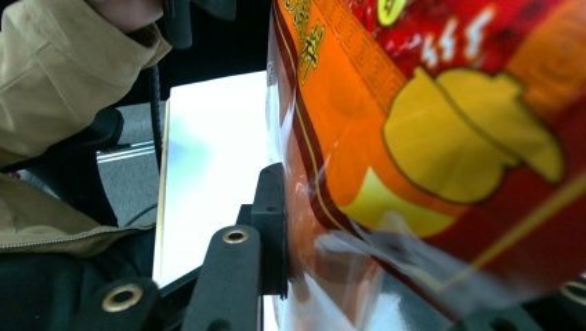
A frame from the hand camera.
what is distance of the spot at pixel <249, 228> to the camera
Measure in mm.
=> 80 millimetres
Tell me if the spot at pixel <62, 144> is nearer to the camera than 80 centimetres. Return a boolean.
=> True
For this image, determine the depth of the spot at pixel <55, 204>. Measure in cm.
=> 45.2 centimetres
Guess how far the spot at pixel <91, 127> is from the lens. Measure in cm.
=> 42.8 centimetres
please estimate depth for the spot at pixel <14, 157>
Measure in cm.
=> 36.9 centimetres
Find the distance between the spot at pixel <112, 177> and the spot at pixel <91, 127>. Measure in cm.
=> 99.0 centimetres
